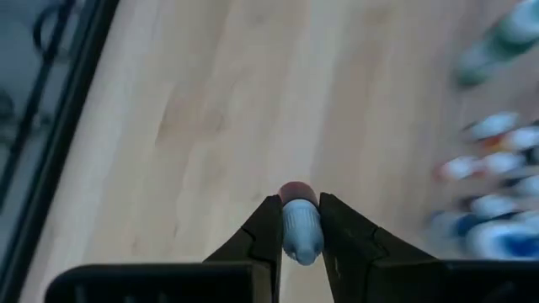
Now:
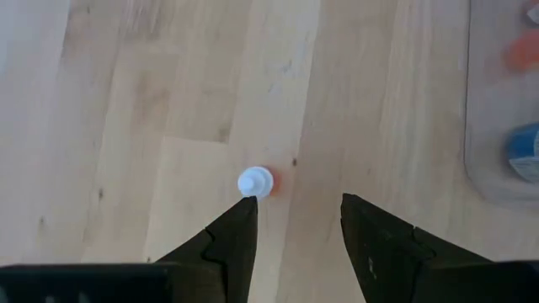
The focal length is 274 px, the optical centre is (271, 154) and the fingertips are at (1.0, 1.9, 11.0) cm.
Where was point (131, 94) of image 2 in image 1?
[201, 167]
